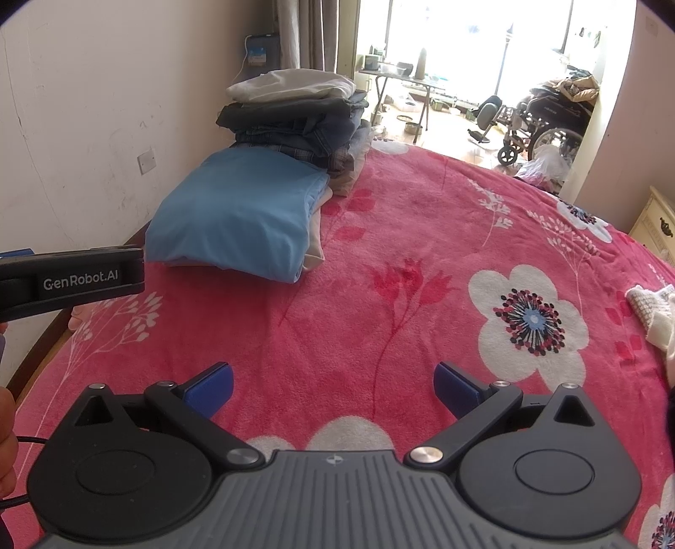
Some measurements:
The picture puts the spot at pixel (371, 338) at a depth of 31.4 cm.
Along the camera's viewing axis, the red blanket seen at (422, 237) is 43.8 cm out.
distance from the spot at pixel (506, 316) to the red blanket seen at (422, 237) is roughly 16.5 cm
